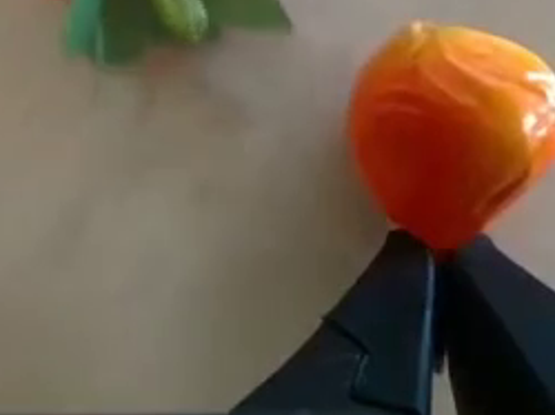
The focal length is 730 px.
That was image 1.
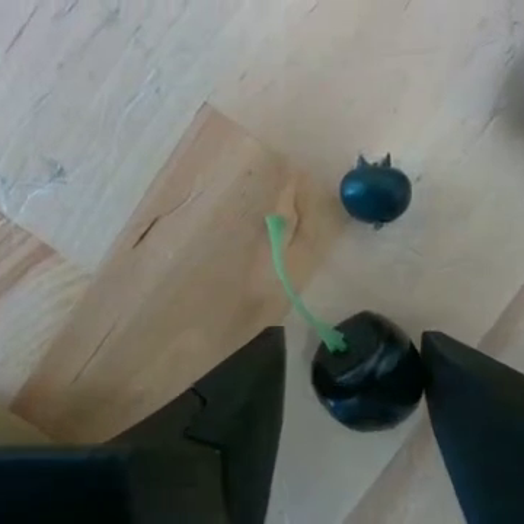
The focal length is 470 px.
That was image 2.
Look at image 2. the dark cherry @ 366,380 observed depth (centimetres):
9.3
